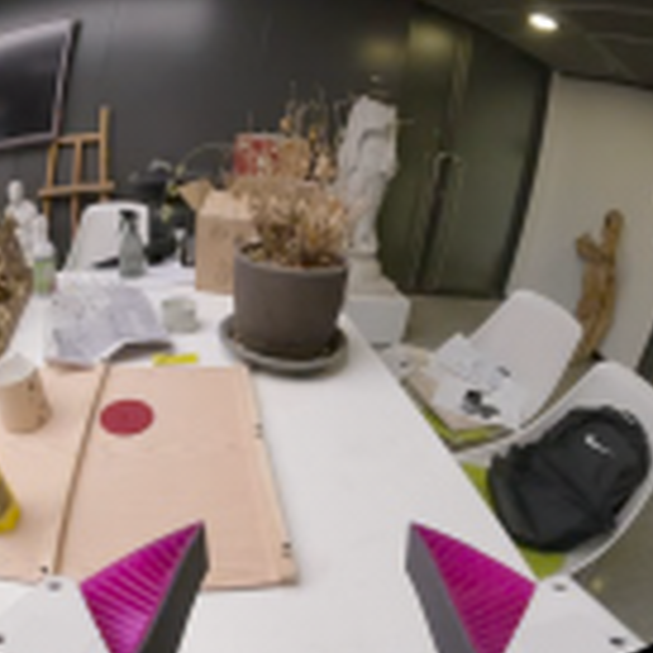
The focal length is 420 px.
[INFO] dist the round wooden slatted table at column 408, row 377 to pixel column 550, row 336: Not in frame
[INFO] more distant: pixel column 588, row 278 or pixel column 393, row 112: Pixel column 588, row 278
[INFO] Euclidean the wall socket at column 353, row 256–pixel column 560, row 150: No wall socket visible
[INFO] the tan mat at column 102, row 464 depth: 0.50 m
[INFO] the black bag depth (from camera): 0.87 m
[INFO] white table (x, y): column 350, row 545
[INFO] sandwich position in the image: Can't see any sandwich
